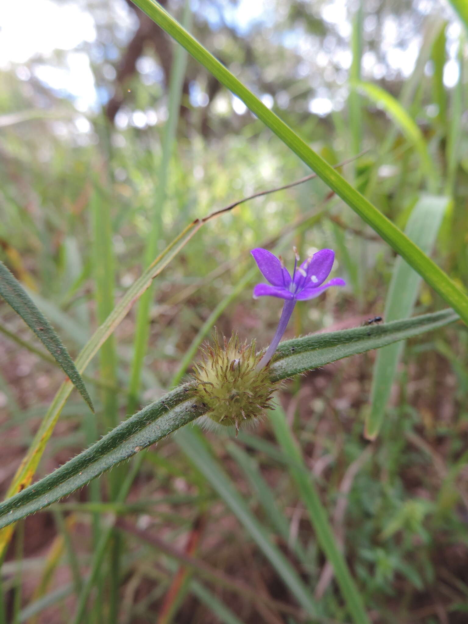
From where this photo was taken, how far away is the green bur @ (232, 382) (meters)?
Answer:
0.074 m.
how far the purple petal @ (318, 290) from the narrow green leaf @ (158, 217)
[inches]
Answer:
3.9 in.
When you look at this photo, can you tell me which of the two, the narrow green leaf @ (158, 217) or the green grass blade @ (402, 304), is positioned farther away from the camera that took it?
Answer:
The narrow green leaf.
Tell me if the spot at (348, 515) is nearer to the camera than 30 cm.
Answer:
Yes.
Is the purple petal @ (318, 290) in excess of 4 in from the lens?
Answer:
No.
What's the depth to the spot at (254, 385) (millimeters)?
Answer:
76 mm.
